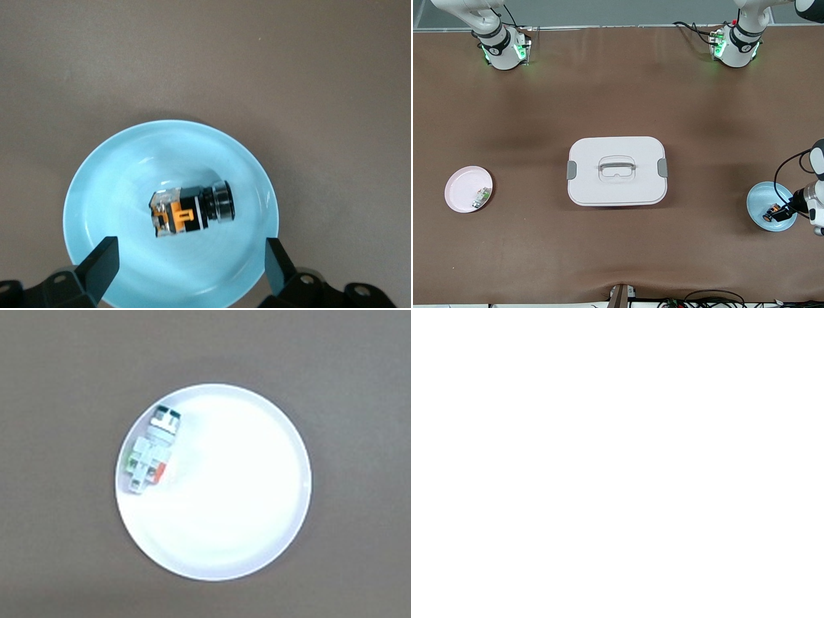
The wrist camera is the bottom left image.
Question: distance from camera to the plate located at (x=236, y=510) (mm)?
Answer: 598 mm from the camera.

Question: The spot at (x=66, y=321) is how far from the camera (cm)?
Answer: That's 61.8 cm.

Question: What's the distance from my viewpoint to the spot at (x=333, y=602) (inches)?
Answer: 23.3 in, roughly.

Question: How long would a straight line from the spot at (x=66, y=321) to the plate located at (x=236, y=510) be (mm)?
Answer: That's roughly 242 mm.

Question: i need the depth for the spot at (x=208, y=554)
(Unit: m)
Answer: I'd estimate 0.595 m.

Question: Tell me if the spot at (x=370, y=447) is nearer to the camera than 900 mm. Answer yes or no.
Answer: yes

